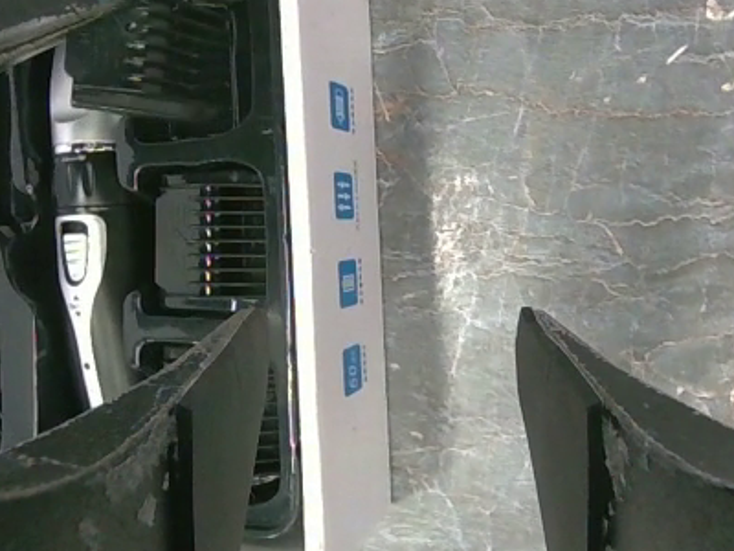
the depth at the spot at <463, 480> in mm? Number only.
266

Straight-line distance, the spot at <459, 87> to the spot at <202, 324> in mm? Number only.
123

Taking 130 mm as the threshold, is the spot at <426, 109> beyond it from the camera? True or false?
True

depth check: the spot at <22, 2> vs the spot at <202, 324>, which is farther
spot at <202, 324>

